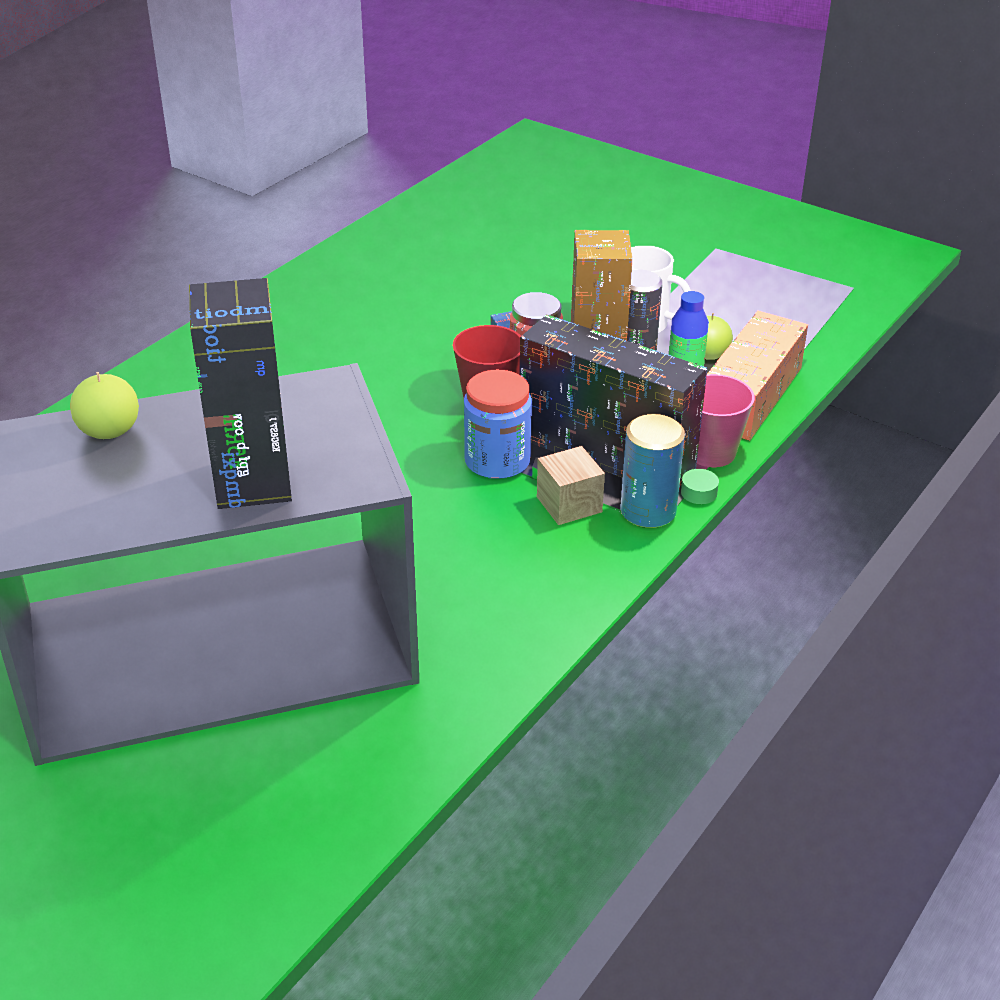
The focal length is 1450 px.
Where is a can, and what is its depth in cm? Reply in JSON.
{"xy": [652, 470], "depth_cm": 163.0}
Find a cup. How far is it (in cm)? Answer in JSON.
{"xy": [723, 427], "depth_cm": 172.8}
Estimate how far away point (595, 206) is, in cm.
231.2
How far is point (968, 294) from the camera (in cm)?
265.0
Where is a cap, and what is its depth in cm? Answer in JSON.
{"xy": [699, 486], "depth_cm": 171.7}
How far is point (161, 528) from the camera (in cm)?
130.2
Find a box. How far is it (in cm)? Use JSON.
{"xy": [764, 361], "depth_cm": 183.5}
